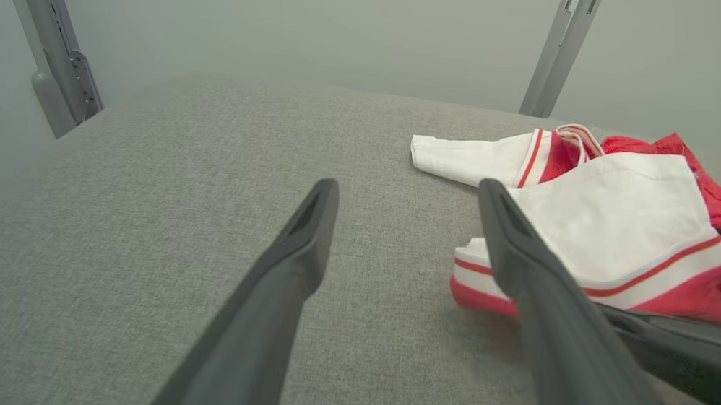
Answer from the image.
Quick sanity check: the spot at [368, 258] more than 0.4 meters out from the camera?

Nope.

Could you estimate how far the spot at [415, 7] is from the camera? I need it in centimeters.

Approx. 63.1 centimeters.

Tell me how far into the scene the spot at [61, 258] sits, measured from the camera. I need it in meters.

Approx. 0.229 meters.

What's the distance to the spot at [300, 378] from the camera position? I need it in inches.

Approx. 7.4 inches.

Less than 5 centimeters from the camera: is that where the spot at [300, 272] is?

Nope.

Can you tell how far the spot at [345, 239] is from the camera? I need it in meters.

Approx. 0.248 meters.

